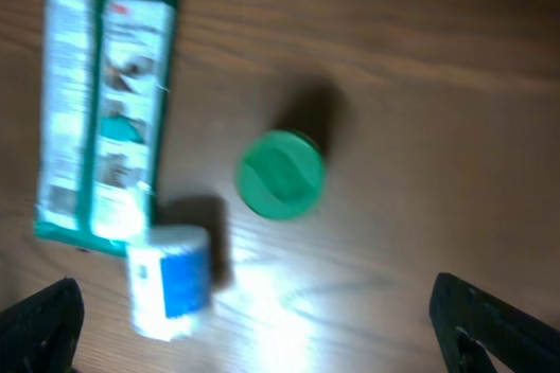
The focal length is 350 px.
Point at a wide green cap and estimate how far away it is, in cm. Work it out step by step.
Location: (280, 171)
Endpoints: (280, 130), (280, 218)
Apparent span = 218 - 130 = 88 px
True span ≈ 6.5 cm
Depth = focal length * true span / apparent span = 350 * 6.5 / 88 = 25.9 cm
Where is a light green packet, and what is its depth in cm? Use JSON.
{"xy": [108, 29], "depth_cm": 32.9}
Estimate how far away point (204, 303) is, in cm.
31.5
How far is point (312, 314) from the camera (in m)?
0.35
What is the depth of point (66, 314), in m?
0.09
